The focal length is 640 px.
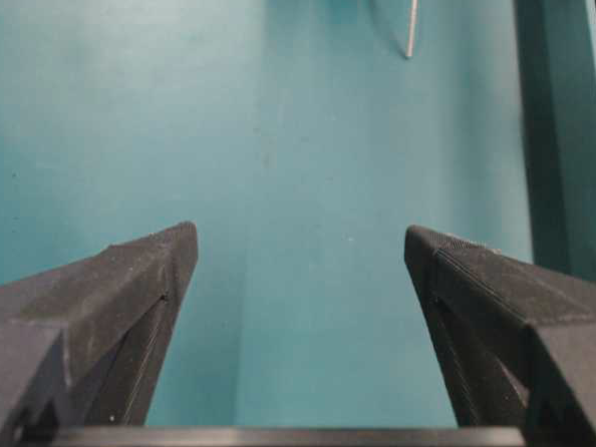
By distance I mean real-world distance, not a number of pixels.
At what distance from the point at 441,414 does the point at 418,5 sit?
17.1 centimetres

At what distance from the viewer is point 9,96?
0.829 ft

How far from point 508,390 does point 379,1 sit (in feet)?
0.65

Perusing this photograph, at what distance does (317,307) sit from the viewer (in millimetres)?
227

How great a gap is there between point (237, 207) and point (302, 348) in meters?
0.06

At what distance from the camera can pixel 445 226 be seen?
0.789ft

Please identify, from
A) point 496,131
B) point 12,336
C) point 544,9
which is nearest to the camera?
point 12,336

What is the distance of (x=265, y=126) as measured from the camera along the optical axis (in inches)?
9.94

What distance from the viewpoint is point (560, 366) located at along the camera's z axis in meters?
0.09

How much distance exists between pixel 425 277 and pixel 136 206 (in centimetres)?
13.1

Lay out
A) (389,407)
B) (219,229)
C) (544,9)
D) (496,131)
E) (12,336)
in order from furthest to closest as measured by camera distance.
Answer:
(544,9) > (496,131) > (219,229) > (389,407) > (12,336)

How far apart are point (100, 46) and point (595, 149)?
0.21 metres

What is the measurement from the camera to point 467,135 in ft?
0.84

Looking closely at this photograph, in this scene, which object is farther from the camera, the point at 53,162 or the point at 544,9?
the point at 544,9

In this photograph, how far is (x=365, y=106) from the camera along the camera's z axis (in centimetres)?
25.8

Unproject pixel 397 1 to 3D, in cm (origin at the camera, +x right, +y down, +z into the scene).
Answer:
(4.4, -9.7, 27.8)

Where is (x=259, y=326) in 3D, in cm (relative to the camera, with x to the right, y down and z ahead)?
(-1.4, 3.6, 22.4)

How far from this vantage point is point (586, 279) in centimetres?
23.5

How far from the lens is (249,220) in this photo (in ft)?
0.78

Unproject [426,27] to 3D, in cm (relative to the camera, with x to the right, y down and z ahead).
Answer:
(5.5, -8.4, 27.4)

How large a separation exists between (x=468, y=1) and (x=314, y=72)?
78 mm

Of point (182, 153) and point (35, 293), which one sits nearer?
point (35, 293)

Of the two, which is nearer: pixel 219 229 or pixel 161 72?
pixel 219 229
